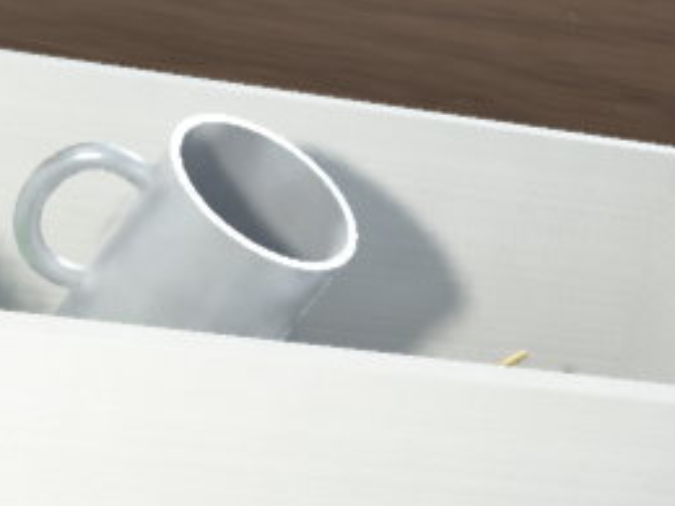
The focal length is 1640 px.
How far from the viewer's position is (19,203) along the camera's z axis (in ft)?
1.912

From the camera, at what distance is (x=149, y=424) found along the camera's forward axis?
41.6 cm

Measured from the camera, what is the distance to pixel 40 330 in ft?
1.320

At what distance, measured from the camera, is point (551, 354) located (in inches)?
30.23

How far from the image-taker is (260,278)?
0.562m
